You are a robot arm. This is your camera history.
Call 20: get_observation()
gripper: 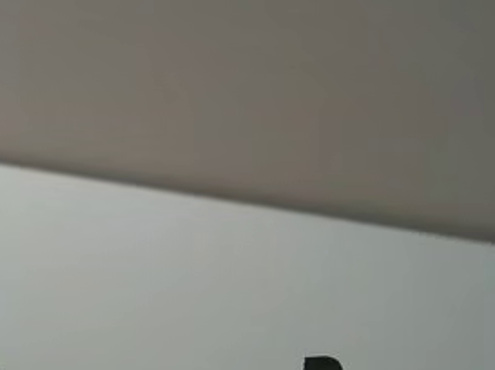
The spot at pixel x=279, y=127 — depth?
Roughly 0.450 m

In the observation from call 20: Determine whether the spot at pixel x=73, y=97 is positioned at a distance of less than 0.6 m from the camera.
Yes

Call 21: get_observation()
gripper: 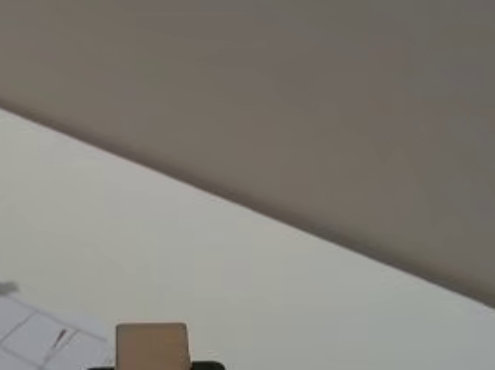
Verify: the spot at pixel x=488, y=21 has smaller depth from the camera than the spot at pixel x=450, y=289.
Yes

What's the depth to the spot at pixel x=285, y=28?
Roughly 0.349 m

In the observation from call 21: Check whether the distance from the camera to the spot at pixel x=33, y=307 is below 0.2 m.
No

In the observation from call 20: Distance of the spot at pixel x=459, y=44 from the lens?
Roughly 0.413 m

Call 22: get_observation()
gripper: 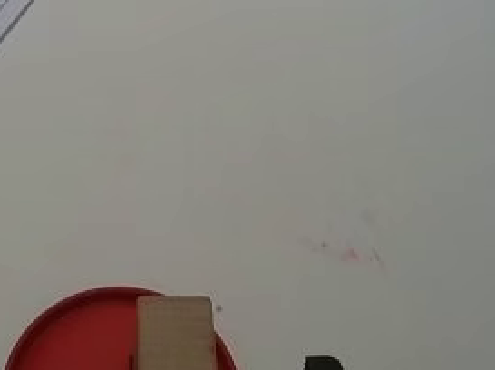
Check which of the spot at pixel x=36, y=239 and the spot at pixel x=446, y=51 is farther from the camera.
The spot at pixel x=446, y=51

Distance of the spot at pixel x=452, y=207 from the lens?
Roughly 0.266 m

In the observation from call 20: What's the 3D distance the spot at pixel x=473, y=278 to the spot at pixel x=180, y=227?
Roughly 0.175 m

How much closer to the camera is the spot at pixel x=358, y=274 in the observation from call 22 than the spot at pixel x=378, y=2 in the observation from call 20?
0.159 m

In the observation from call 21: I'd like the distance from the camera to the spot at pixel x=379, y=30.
Roughly 0.328 m

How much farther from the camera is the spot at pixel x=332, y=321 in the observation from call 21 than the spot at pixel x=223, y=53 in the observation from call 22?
0.069 m

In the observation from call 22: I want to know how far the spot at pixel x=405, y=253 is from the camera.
Roughly 0.249 m

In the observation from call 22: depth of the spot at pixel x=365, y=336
Roughly 0.226 m

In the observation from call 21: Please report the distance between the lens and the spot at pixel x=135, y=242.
Roughly 0.382 m

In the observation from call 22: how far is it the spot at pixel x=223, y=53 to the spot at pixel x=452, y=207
Roughly 0.103 m

